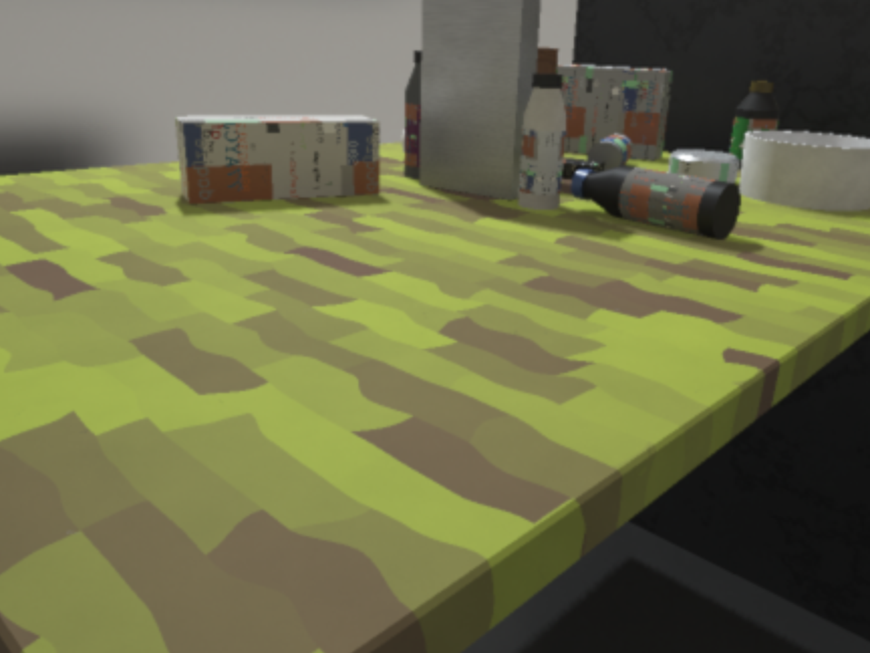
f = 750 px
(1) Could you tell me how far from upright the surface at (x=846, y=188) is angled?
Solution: About 3°.
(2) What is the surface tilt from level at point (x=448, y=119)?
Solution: About 90°.
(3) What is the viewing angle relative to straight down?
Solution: About 69°.
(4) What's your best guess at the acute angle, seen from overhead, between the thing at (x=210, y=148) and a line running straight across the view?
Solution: About 25°.
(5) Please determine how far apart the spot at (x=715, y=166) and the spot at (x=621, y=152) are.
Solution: About 120 mm.
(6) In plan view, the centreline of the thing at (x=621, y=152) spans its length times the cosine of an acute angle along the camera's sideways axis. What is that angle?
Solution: About 67°.
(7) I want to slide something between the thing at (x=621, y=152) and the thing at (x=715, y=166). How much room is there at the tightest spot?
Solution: About 57 mm.
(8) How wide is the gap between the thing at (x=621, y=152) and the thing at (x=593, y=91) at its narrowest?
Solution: About 49 mm.
